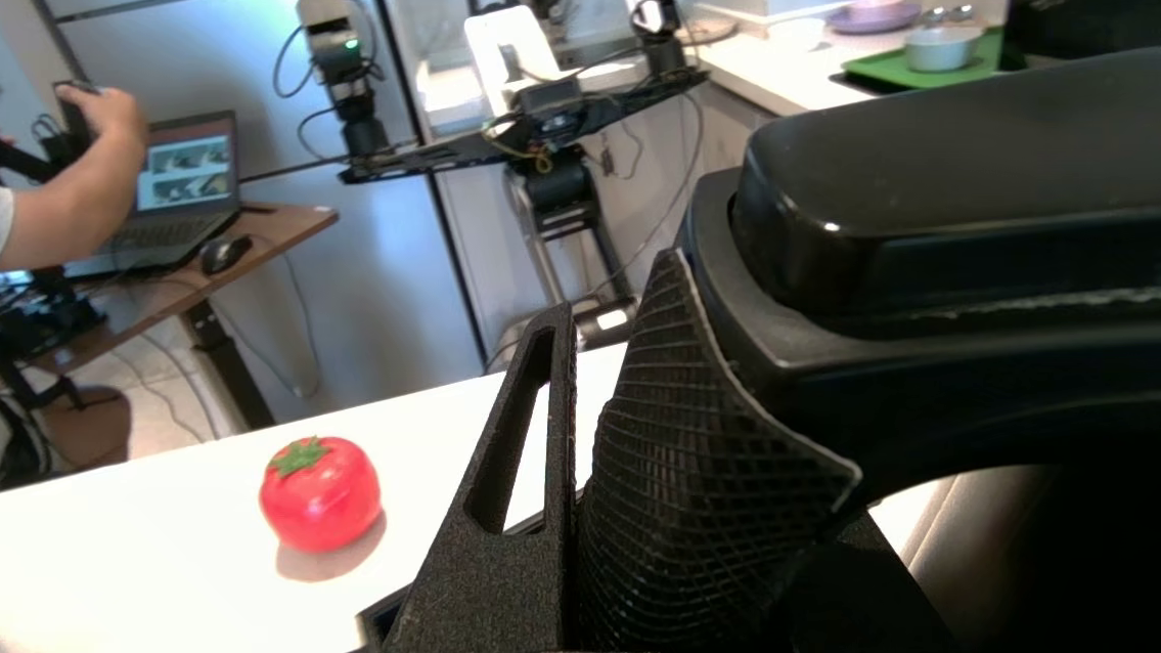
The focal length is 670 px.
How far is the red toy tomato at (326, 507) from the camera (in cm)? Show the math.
True size ≈ 7.6 cm
Opposite edges: (294, 442), (345, 544)
Size in the image = √((345 − 294)² + (544 − 442)²) = 114 px
Depth = focal length × true size ÷ size in the image = 670 × 7.6 ÷ 114 = 44.7 cm
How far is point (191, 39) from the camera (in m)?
1.320
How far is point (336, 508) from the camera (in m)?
0.423
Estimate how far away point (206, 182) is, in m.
1.218
